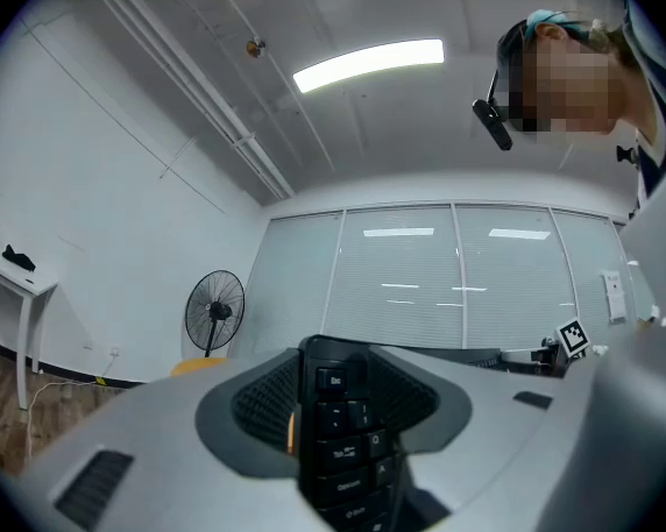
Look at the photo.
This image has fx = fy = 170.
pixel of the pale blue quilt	no pale blue quilt in this image
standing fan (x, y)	(215, 309)
